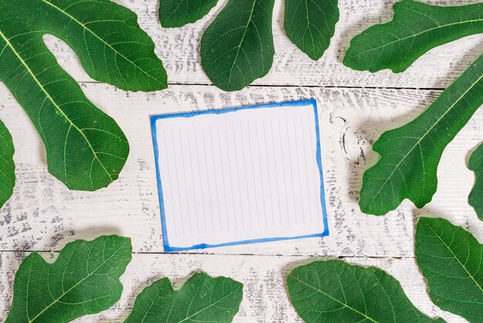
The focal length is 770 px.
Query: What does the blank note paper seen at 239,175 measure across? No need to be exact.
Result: My estimate is 152 mm.
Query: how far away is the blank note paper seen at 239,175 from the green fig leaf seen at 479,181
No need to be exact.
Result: 219 mm or so.
